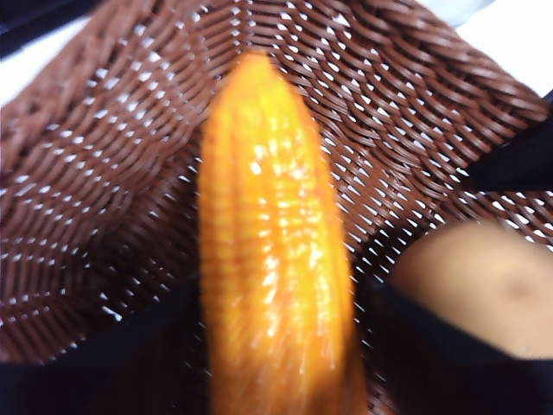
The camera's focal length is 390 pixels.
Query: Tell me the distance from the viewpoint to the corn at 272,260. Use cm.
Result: 9.9 cm
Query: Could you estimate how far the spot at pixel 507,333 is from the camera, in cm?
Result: 13.7 cm
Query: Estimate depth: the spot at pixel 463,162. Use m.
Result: 0.202 m
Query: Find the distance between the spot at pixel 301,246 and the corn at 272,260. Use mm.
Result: 9 mm
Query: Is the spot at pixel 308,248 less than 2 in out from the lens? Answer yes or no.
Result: No
